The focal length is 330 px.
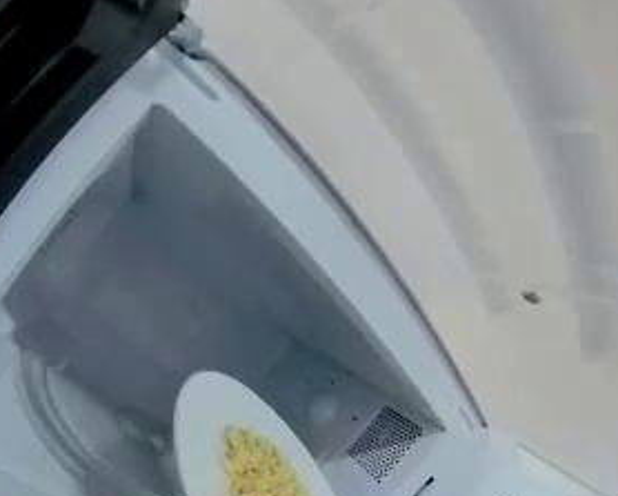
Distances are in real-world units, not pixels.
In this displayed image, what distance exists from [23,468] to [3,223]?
12.7 cm

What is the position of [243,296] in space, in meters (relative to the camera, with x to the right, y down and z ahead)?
(-0.084, 0.062, 0.431)

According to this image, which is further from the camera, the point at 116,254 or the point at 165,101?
the point at 116,254

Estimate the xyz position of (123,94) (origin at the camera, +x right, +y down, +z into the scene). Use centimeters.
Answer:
(-7.0, -6.6, 12.3)

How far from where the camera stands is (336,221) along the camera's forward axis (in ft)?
0.567

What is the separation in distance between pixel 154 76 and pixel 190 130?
0.088 ft

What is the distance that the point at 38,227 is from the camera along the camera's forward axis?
4.33 inches

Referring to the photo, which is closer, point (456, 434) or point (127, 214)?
point (456, 434)

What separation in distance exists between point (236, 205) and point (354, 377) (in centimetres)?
24.2

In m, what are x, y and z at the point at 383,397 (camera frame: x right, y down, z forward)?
(0.074, 0.133, 0.294)

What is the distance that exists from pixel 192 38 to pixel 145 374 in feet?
1.239

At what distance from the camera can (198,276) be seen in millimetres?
405

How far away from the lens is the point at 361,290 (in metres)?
0.183

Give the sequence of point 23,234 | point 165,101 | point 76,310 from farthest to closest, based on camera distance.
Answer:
point 76,310, point 165,101, point 23,234

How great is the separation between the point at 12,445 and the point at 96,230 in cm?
25.8

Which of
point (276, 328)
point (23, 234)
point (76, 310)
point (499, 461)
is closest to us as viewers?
point (23, 234)

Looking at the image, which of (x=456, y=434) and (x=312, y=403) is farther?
(x=312, y=403)

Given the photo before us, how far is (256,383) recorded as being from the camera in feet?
1.436

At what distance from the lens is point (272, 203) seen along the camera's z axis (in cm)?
15.7

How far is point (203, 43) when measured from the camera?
136mm

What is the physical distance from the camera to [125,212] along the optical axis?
0.353 meters

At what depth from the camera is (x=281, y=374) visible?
42.1 cm

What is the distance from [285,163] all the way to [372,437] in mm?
238
